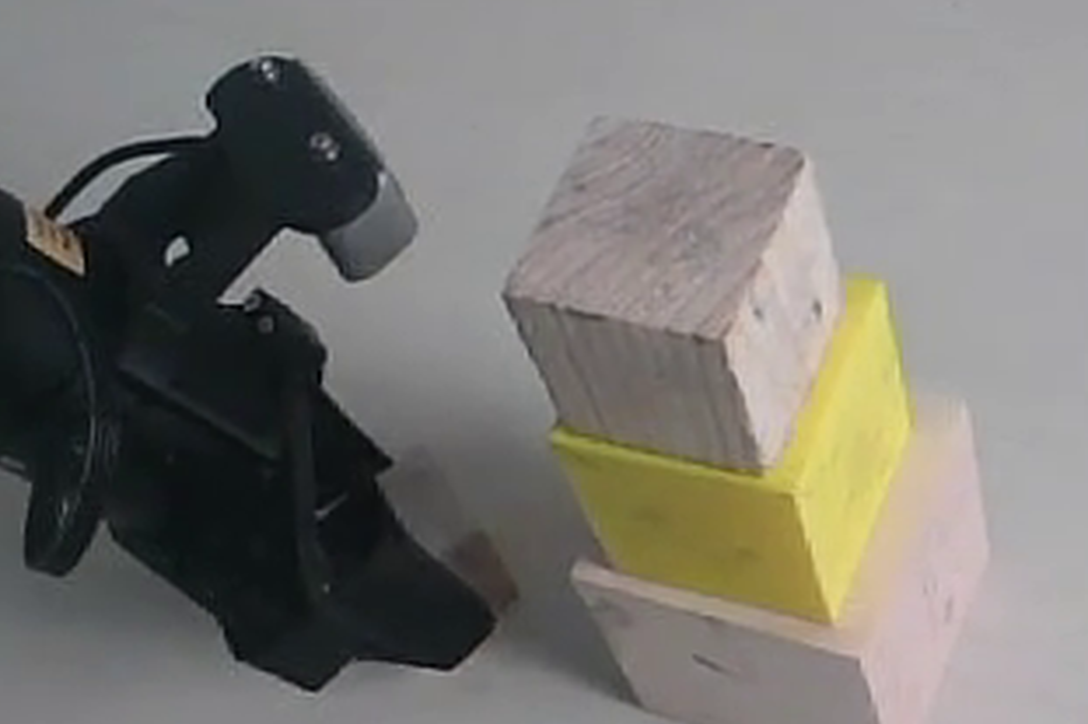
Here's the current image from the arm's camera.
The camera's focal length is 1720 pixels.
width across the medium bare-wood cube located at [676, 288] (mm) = 70
